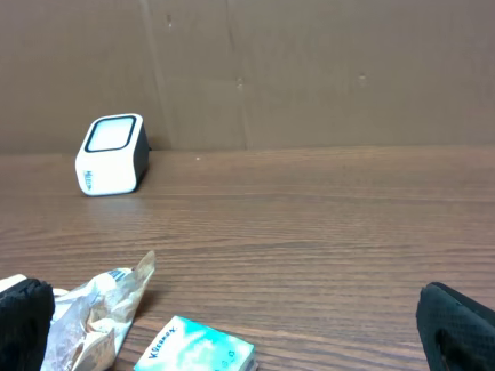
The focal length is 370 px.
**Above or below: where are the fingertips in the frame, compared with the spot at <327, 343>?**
above

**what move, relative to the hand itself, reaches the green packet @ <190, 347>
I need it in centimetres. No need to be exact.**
left by 4; down by 16; forward by 11

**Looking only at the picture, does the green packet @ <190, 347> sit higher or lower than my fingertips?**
lower

